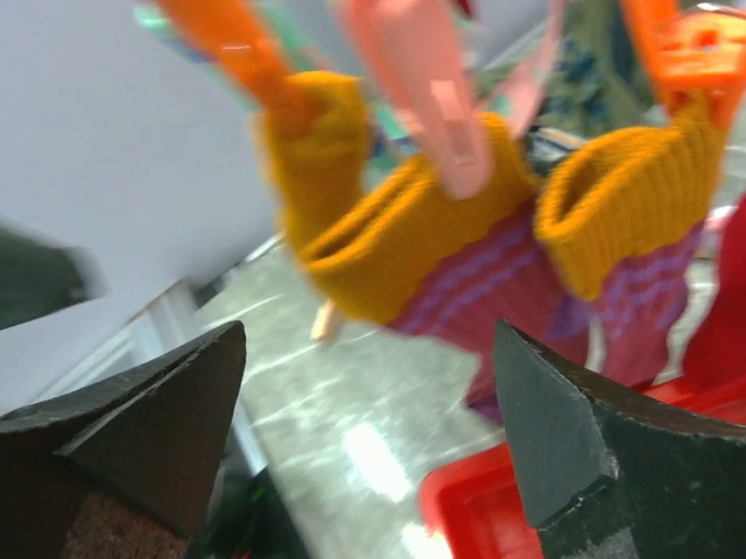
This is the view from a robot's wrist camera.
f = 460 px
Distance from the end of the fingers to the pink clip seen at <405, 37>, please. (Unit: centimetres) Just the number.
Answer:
8.9
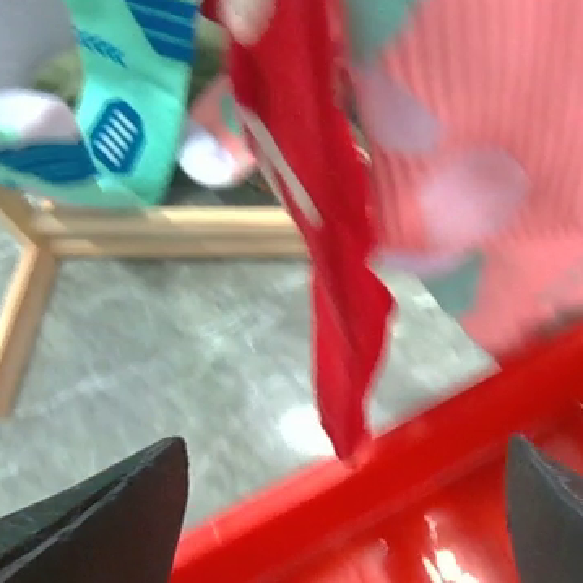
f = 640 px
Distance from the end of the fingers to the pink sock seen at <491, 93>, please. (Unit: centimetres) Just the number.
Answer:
12.0
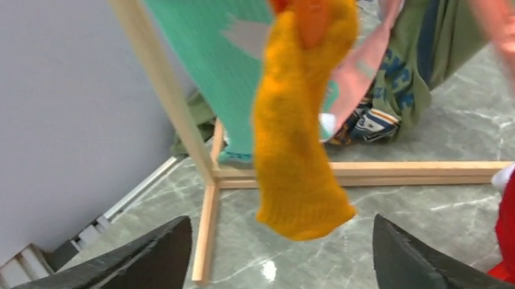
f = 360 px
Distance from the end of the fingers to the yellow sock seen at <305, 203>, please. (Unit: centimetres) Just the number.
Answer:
3.2
